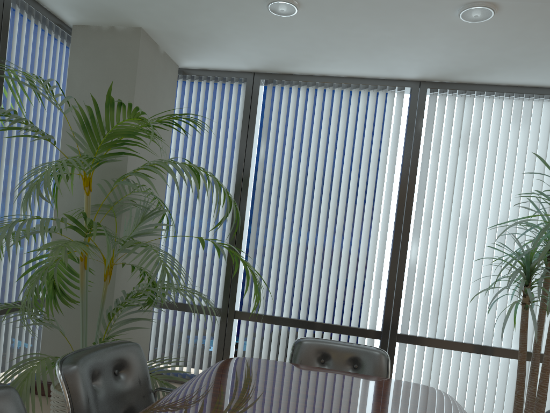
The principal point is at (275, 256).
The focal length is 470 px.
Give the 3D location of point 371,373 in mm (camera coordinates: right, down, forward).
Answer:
(620, 744, 3027)

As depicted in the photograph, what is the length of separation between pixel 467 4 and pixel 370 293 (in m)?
2.41

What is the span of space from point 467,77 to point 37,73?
3540 mm

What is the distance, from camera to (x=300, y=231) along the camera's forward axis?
456cm

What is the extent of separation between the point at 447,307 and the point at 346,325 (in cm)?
92

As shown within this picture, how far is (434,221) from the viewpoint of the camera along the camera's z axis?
431 cm

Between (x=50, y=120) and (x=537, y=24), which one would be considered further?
(x=50, y=120)

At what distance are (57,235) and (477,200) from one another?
3627 mm

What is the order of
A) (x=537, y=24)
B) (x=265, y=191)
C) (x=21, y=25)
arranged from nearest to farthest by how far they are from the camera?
(x=537, y=24) → (x=21, y=25) → (x=265, y=191)

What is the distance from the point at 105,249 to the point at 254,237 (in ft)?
4.59

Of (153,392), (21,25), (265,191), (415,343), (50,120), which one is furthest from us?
(265,191)

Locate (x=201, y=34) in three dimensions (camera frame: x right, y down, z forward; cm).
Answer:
(-58, -176, 375)

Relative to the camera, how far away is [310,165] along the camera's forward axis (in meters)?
4.50

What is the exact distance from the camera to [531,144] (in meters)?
4.16

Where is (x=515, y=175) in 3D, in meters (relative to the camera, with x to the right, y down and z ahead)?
(2.13, -0.72, 4.19)

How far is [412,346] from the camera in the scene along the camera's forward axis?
14.2 ft

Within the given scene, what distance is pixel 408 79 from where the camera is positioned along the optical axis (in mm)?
4210

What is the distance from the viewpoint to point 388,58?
3812mm

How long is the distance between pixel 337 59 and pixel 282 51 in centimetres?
46

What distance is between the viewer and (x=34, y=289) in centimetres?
256

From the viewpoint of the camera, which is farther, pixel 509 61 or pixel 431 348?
pixel 431 348

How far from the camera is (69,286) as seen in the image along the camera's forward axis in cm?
388

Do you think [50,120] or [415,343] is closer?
[50,120]
